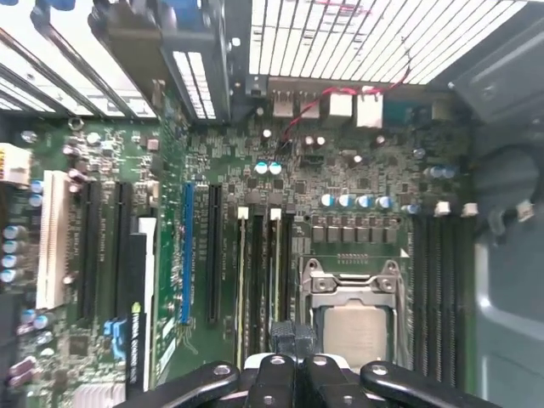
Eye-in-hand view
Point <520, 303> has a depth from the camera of 207 mm.
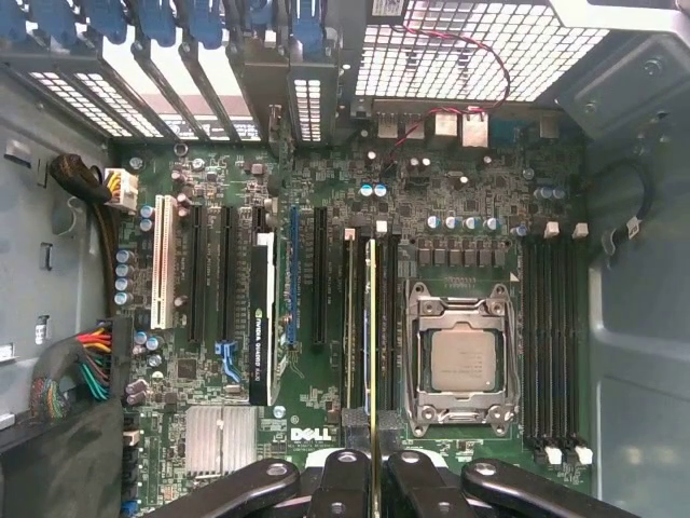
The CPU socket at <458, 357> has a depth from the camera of 282 mm.
